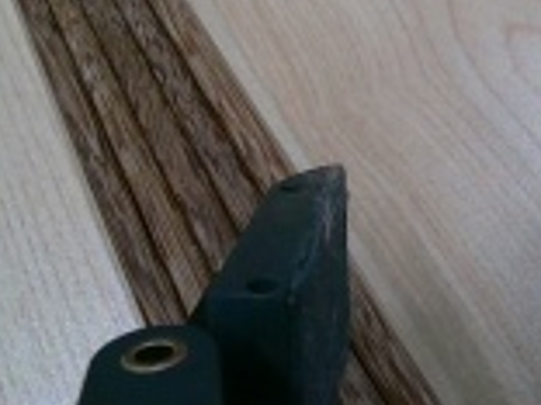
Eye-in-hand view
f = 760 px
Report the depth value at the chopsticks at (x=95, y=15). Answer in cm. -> 16.4 cm or so.
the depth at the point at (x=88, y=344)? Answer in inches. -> 5.1 in, roughly.
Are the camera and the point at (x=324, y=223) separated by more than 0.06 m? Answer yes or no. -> Yes.
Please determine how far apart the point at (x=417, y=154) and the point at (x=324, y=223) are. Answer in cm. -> Around 4.9 cm, point to point.
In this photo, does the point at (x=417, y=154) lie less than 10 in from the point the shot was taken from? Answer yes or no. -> Yes.
